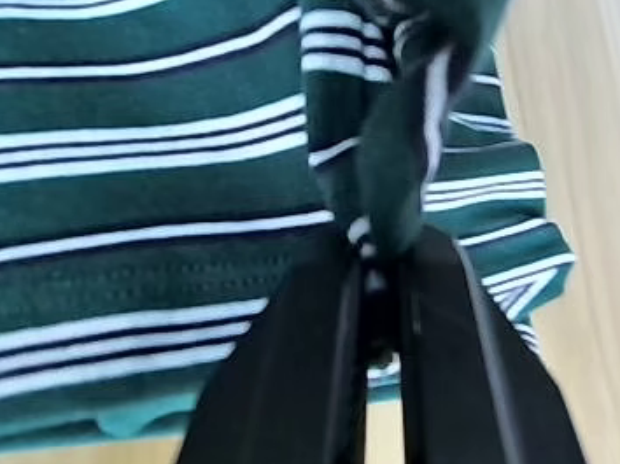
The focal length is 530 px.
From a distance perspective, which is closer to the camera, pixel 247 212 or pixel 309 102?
pixel 309 102

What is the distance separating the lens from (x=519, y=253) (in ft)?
0.462

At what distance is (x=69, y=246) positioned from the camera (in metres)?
0.115

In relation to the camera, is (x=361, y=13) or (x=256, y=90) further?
(x=256, y=90)

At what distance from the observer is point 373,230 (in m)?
0.072

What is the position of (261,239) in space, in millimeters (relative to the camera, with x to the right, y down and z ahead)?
(-10, 1, 116)

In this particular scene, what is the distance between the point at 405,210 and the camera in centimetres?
7.1

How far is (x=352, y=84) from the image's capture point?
0.079m

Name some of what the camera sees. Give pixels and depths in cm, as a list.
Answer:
- shirt (112, 97): 13.1 cm

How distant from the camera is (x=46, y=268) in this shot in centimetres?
11.3

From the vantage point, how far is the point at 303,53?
0.285 feet

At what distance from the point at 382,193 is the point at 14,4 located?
0.432ft

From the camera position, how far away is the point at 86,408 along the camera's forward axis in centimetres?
10.5

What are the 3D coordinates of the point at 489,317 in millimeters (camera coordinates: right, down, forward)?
(23, 11, 68)

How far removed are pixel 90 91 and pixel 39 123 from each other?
0.014m

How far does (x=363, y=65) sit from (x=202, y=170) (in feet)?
0.181

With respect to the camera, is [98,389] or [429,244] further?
[98,389]

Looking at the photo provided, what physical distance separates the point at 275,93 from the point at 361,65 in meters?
0.049
